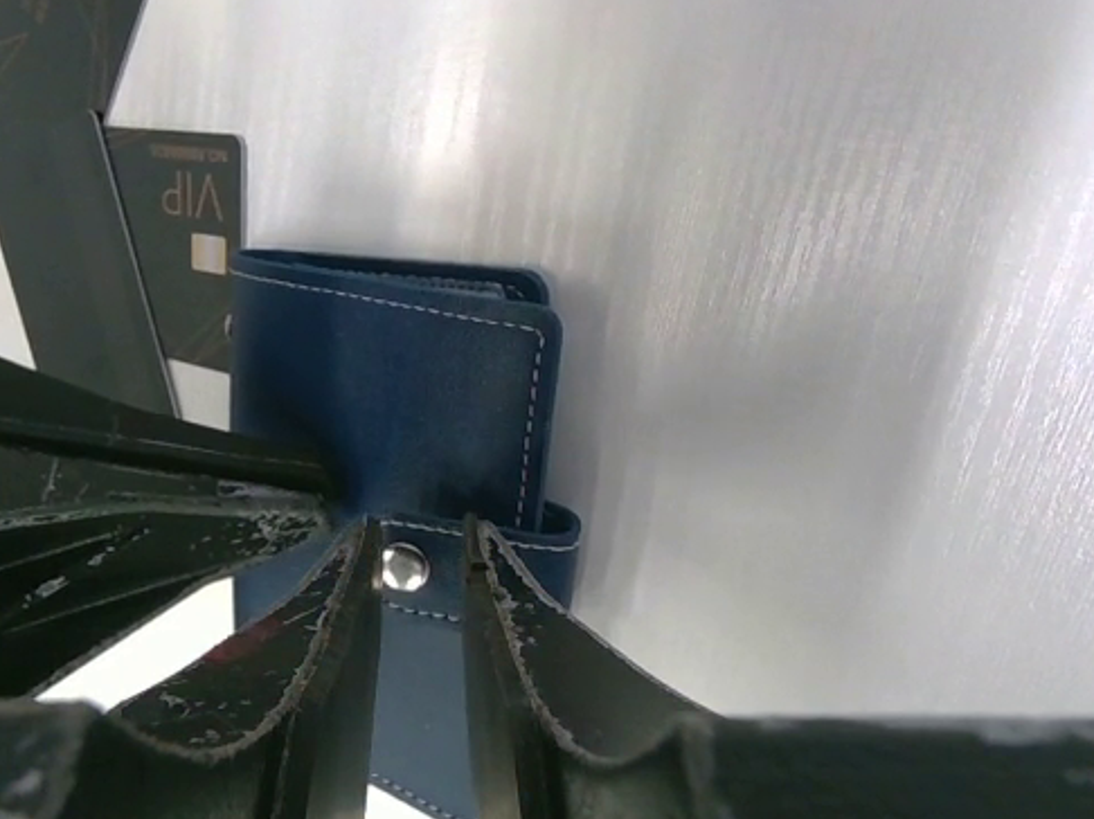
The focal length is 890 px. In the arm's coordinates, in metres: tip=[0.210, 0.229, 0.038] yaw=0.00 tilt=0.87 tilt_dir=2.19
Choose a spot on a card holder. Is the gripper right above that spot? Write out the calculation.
Card holder: at (410, 370)
Going straight down, the gripper lands at: (460, 522)
Gap right in the picture ~ -0.013 m
Gap up in the picture ~ 0.026 m
Picture right, in the arm's axes = (cos(yaw), sin(yaw)) = (cos(0.00), sin(0.00)) = (1.000, 0.000)
Picture up, in the arm's axes = (-sin(yaw), cos(yaw)) = (0.000, 1.000)
Move = gap right * picture right + gap up * picture up = -0.013 * (1.000, 0.000) + 0.026 * (0.000, 1.000) = (-0.013, 0.026) m
Goal = tip + move = (0.210, 0.229) + (-0.013, 0.026) = (0.197, 0.255) m
Distance to move = sqrt((-0.013)**2 + 0.026**2) = 0.029 m
Lined up (within 0.02 m)? 0.029 >= 0.02, so no
